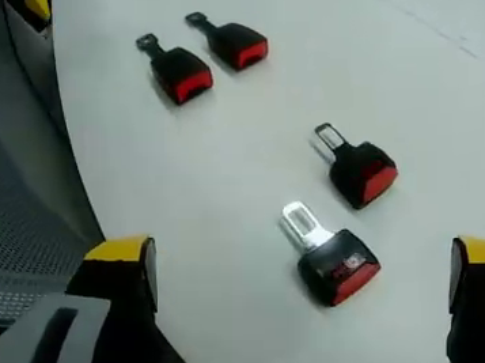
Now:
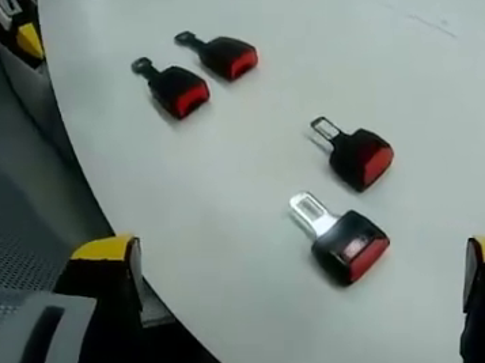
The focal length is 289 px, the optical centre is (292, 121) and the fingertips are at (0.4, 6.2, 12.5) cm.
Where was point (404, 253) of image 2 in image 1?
[394, 280]
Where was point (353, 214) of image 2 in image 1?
[347, 233]
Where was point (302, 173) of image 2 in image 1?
[299, 181]
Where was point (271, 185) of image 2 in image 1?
[266, 190]
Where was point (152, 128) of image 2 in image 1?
[150, 111]
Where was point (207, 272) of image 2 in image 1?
[186, 274]
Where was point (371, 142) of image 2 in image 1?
[376, 158]
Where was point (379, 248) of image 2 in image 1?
[369, 272]
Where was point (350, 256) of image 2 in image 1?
[337, 277]
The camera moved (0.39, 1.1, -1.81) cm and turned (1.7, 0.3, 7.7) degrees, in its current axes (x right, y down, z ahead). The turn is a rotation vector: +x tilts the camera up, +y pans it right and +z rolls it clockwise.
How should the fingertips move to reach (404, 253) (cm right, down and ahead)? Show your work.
In image 1: (394, 280)
Lens distortion: too large to triangulate
Depth by eye ≈ 23.2 cm
Right of the camera ≈ 10.3 cm
Down from the camera ≈ 12.2 cm
Offset = (right, down, depth) - fingertips = (10.3, 12.2, 23.2) - (0.4, 6.2, 12.5) = (9.9, 6.0, 10.7) cm
Would the fingertips close on that exact spot? no
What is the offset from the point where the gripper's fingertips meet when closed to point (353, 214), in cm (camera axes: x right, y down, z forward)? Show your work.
In image 1: (347, 233)
Lens distortion: too large to triangulate
Depth by eye ≈ 23.7 cm
Right of the camera ≈ 5.3 cm
Down from the camera ≈ 8.1 cm
Offset = (right, down, depth) - fingertips = (5.3, 8.1, 23.7) - (0.4, 6.2, 12.5) = (4.9, 1.9, 11.2) cm
Would the fingertips close on that exact spot? no
